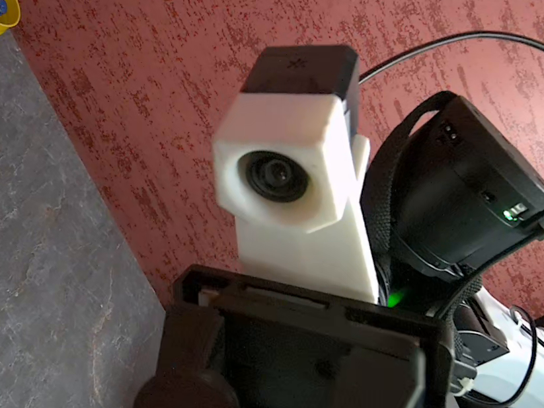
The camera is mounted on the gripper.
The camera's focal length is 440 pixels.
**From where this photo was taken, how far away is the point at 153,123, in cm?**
About 69.4 cm from the camera.

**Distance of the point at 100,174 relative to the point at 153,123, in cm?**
About 12.9 cm.

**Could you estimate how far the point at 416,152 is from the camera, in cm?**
About 21.6 cm.

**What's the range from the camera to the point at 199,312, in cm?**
15.9 cm from the camera.

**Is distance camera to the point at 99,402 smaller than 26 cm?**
no

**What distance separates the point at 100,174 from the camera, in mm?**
It's about 720 mm away.

